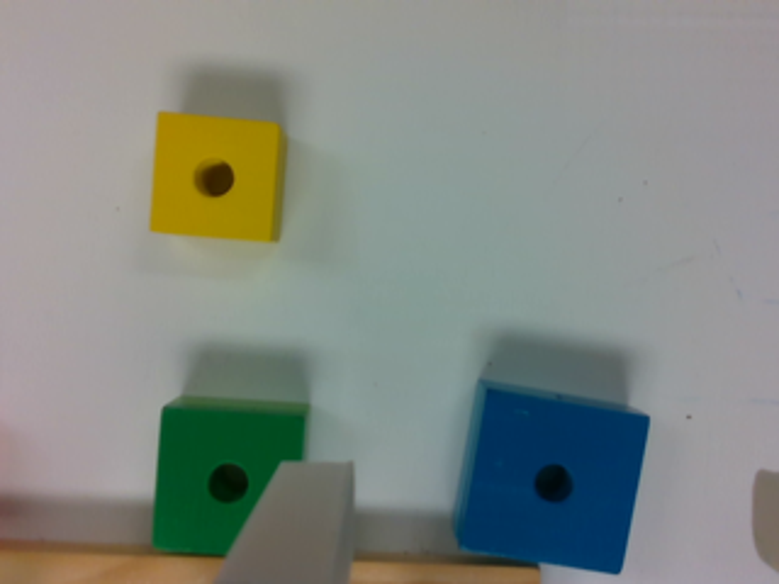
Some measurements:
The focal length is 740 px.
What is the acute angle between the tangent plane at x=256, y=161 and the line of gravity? 89 degrees
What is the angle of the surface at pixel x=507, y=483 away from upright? 89 degrees
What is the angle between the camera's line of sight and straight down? 2 degrees
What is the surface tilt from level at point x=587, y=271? 0 degrees
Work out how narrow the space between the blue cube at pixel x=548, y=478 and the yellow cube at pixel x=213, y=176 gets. 106 millimeters
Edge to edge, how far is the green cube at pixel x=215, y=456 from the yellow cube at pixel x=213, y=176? 70 millimeters
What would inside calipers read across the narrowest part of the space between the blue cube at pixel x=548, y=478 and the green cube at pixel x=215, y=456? 69 millimeters
